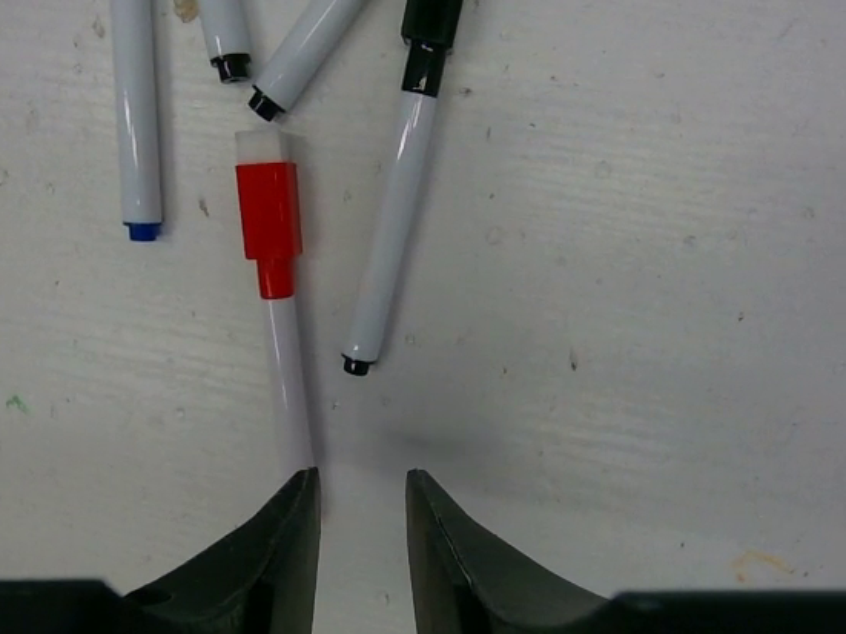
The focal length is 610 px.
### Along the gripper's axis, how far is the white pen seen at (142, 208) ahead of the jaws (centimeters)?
5.1 cm

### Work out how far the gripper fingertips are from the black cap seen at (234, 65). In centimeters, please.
9.7 cm

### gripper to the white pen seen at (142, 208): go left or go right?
Left

